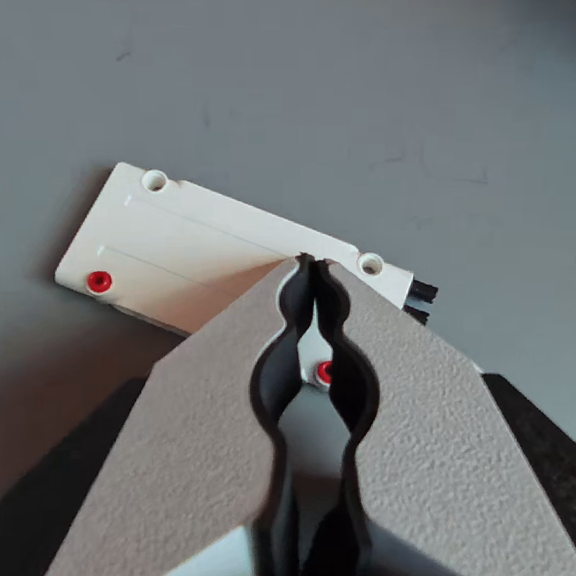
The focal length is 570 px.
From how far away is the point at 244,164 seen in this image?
175mm

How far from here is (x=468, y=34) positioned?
0.194 metres

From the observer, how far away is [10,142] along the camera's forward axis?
17.6cm

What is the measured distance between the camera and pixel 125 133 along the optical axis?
0.582 ft

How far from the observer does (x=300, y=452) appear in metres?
0.144

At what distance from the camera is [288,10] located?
195 millimetres

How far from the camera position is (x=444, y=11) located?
0.646 ft
